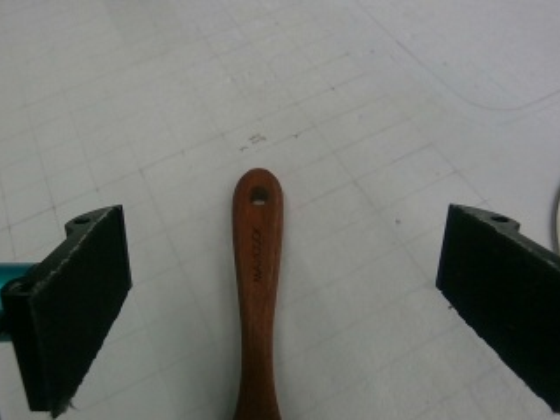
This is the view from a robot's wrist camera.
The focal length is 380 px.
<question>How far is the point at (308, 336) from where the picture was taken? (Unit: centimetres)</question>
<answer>16.0</answer>
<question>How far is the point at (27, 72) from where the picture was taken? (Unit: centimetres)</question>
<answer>22.9</answer>
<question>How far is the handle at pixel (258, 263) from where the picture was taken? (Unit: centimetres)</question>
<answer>16.1</answer>
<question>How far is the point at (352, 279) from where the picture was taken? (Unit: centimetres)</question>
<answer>17.2</answer>
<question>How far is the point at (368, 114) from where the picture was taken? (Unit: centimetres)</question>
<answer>21.5</answer>
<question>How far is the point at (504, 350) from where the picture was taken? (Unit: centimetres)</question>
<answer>8.0</answer>
